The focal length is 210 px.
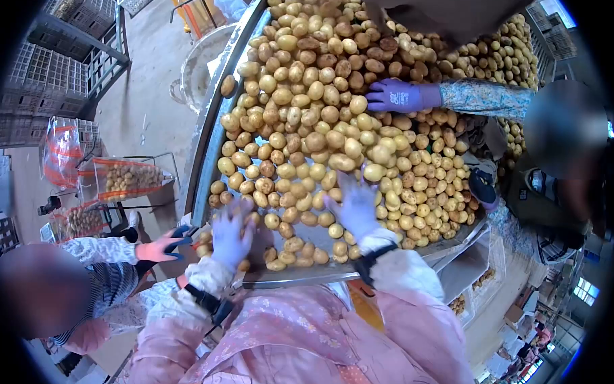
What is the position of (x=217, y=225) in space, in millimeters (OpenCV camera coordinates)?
(-196, 74, 426)

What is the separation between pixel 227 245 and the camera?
15.97 inches

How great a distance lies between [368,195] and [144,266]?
3.297 feet

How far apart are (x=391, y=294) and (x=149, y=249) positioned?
60.3 centimetres

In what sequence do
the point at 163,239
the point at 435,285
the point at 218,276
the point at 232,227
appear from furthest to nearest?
the point at 163,239 > the point at 232,227 > the point at 218,276 > the point at 435,285

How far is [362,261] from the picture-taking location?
1.394 ft

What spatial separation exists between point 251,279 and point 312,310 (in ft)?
0.849

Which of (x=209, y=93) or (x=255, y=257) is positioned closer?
(x=209, y=93)

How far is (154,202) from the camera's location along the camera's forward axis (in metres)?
1.132

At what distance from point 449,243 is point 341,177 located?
16.50 inches

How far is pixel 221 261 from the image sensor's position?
38.9 cm

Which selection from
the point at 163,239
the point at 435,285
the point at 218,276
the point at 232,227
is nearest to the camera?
the point at 435,285

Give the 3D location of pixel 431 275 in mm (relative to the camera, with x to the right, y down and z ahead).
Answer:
(226, 151, 306)

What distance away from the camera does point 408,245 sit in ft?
1.746

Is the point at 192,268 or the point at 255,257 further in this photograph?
the point at 255,257

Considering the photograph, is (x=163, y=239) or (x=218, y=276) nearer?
(x=218, y=276)

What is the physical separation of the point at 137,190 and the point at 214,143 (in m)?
0.804

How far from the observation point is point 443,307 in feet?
0.776

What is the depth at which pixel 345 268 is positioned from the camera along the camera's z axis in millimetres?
513

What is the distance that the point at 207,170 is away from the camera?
491 mm

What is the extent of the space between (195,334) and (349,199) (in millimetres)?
440

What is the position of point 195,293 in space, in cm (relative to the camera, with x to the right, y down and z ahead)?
(-21.8, 20.0, 33.1)

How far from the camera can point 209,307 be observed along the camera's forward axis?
337mm
